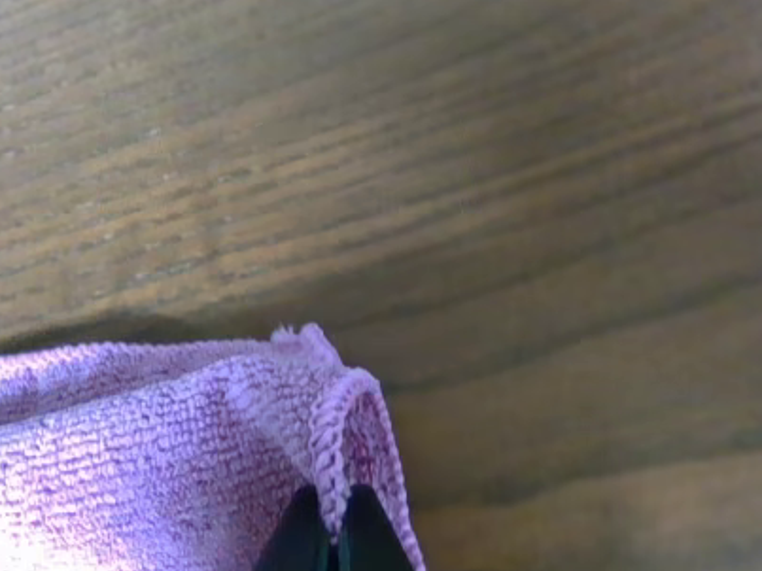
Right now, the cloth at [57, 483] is 6 centimetres from the gripper tips.
